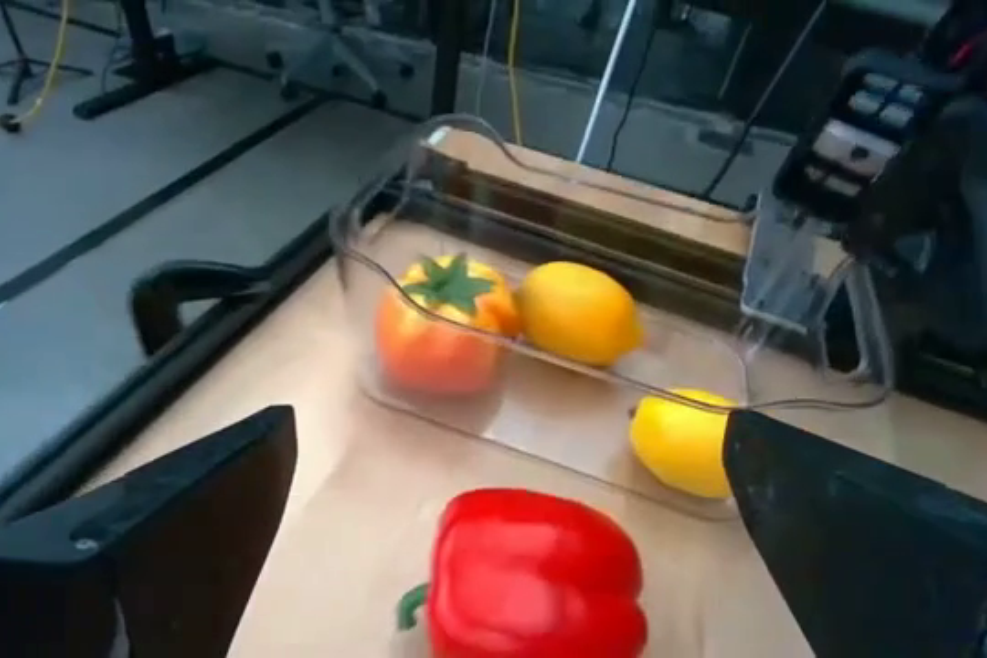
If someone slid the pepper over to the orange tomato-like fruit at (445, 328), would it travel up or down in the frame? Answer: Up
Hey, the place where the orange-yellow fruit at (580, 313) is: how would the pepper at (529, 576) have to move to get there, in the camera's left/right, up/down and forward/back? No need to be exact. Answer: 46 mm to the right, 95 mm up and 131 mm forward
Which direction should the gripper move sideways to give the orange tomato-like fruit at (445, 328) a wide berth? Answer: Right
